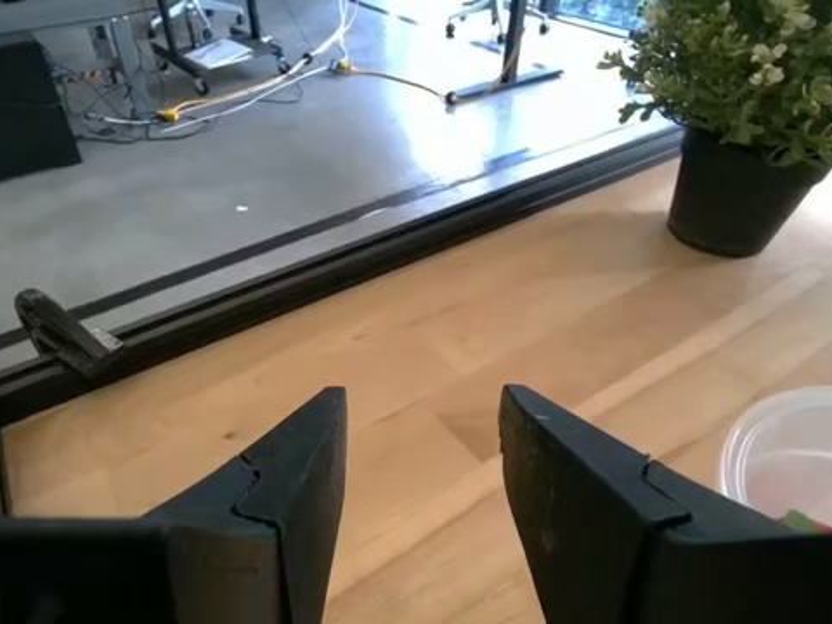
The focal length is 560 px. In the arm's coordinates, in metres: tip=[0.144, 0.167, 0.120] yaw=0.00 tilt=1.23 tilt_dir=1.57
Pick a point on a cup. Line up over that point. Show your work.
Cup: pixel (825, 460)
Going straight down, the gripper lands: below the image
Gap right in the image ~ 0.144 m
Gap up in the image ~ 0.041 m
Image right, in the arm's axes = (cos(yaw), sin(yaw)) = (cos(0.00), sin(0.00)) = (1.000, 0.000)
Image up, in the arm's axes = (-sin(yaw), cos(yaw)) = (0.000, 1.000)
Move = gap right * image right + gap up * image up = 0.144 * (1.000, 0.000) + 0.041 * (0.000, 1.000) = (0.144, 0.041) m
Target = tip + move = (0.144, 0.167) + (0.144, 0.041) = (0.288, 0.208) m
Distance to move = sqrt(0.144**2 + 0.041**2) = 0.150 m
Lined up already (within 0.02 m)? 0.150 >= 0.02, so no
